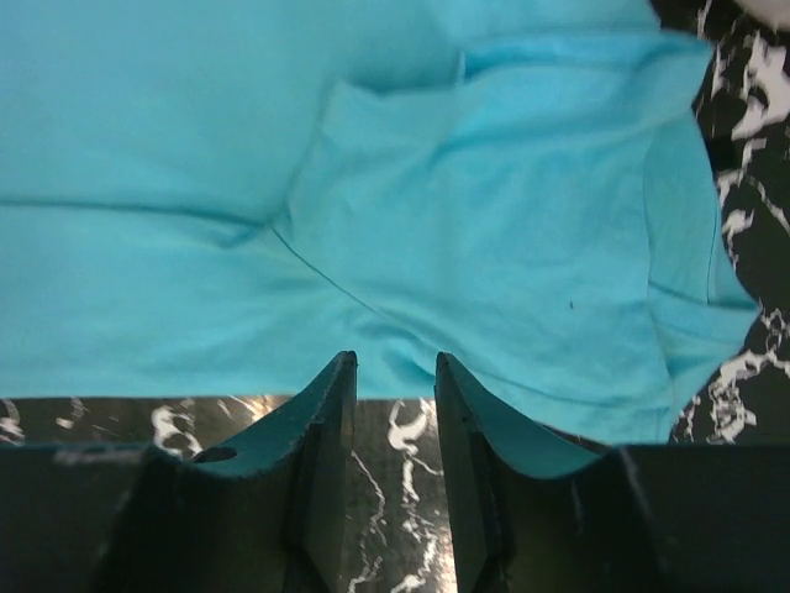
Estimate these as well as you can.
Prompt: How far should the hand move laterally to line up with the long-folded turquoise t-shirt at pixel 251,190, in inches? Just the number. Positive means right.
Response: -2.7

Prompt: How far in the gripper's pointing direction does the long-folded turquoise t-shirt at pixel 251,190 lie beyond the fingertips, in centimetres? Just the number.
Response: 10.9

